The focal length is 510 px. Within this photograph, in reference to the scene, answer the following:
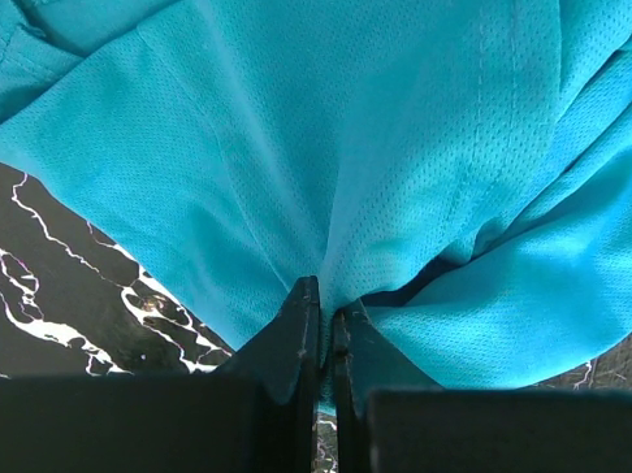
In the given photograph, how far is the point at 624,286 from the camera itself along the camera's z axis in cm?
17.3

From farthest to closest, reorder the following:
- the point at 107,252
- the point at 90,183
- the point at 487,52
the point at 107,252 → the point at 90,183 → the point at 487,52

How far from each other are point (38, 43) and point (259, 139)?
7.3 centimetres

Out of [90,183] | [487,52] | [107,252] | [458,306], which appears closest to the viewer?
[487,52]

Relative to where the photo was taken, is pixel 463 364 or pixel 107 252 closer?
pixel 463 364

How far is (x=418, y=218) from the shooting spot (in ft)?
0.41

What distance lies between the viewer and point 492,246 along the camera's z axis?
0.541 feet

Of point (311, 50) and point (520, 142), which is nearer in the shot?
point (520, 142)

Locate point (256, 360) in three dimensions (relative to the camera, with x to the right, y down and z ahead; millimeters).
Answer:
(-10, 21, 86)

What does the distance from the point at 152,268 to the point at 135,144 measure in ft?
0.17

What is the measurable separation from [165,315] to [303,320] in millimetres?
153

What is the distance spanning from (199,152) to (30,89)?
2.23 inches

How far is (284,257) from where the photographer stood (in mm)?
171

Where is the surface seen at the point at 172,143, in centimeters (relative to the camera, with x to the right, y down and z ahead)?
(-5.0, -3.2, 17.7)

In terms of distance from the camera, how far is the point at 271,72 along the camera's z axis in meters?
0.15

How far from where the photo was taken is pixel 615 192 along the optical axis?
0.17 meters

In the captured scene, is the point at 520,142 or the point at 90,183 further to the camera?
the point at 90,183

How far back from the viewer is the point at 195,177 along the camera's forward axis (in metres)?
0.18

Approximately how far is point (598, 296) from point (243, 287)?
0.12 metres

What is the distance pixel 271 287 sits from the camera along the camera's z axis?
0.590 feet

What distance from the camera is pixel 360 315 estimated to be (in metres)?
0.12

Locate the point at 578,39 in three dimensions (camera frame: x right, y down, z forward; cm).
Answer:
(6.7, -5.1, 12.5)

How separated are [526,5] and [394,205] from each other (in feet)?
0.18
